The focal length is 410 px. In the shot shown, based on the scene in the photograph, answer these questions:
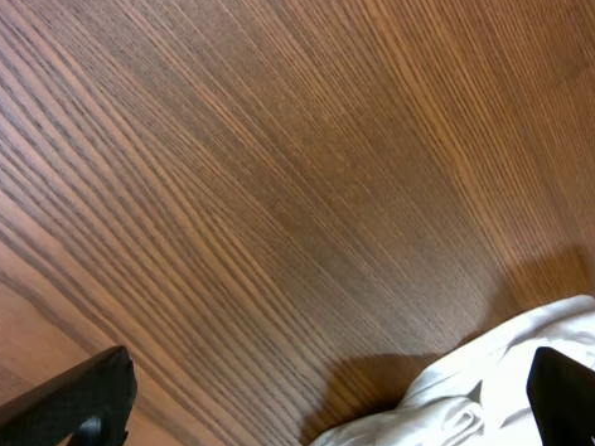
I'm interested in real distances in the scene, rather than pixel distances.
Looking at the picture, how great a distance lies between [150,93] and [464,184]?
177 millimetres

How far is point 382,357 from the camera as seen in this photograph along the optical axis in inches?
10.88

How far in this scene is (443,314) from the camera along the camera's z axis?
0.881 ft

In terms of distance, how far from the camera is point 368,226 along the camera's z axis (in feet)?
0.79

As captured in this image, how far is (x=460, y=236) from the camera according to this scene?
248mm

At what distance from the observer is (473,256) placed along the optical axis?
254 mm

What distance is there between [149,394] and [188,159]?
15.5cm

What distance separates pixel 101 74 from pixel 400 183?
0.16 m

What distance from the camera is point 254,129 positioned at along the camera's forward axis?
0.700ft

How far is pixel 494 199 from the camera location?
0.793ft

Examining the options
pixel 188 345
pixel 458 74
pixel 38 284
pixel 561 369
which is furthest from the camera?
pixel 188 345

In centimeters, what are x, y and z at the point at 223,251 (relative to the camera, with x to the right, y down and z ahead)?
(-4.1, 1.6, 23.6)

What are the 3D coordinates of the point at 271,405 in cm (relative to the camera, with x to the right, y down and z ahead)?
(-1.7, 12.4, 28.1)

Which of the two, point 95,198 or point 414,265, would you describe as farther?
point 414,265

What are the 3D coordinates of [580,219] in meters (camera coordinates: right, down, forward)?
(0.187, -0.002, 0.253)

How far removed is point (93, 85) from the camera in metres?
0.20

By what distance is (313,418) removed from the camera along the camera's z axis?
289mm

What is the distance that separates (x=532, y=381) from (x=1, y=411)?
0.10 meters

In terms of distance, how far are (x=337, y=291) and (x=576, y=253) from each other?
0.17 m

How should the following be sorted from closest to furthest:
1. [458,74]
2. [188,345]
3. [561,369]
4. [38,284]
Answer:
[561,369]
[458,74]
[38,284]
[188,345]

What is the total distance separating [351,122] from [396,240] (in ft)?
0.25

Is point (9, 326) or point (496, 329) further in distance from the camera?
point (496, 329)

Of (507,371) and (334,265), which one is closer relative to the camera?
(334,265)
